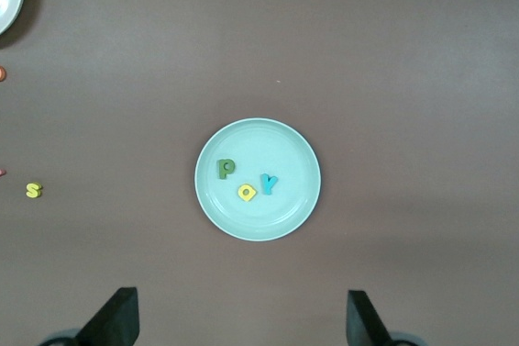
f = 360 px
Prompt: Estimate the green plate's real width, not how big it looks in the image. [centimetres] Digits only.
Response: 19.9

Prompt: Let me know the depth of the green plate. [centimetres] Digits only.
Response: 58.6

